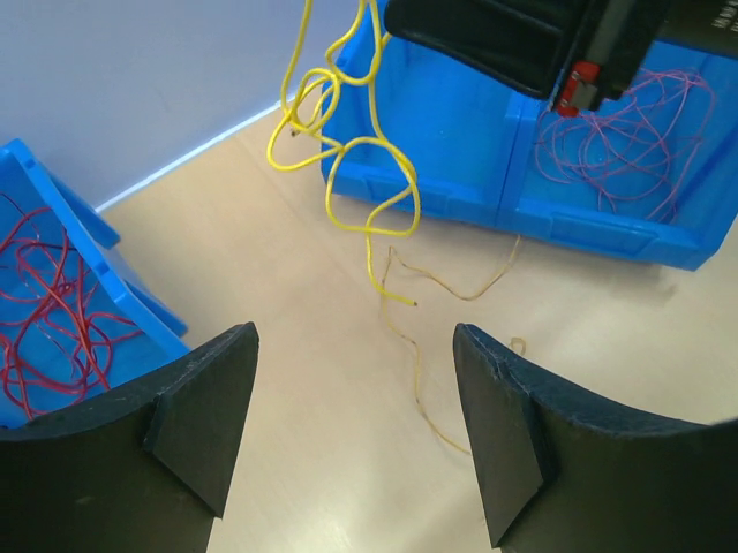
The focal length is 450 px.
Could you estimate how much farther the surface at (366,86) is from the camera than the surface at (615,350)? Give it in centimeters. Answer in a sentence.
That's about 6.1 centimetres.
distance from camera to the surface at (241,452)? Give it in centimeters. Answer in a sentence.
It's 34.4 centimetres away.
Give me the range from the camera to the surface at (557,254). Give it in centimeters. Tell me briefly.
Close to 38.4 centimetres.
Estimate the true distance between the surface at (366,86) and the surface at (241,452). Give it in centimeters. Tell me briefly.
Around 32.5 centimetres, point to point.
